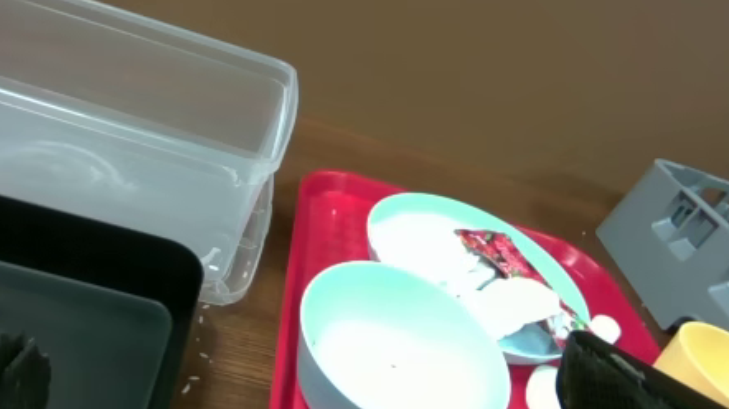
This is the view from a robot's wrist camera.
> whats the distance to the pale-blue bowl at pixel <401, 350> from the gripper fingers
0.268 metres
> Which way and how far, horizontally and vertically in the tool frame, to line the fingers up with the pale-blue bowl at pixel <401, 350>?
0.063 metres to the right, then 0.182 metres down
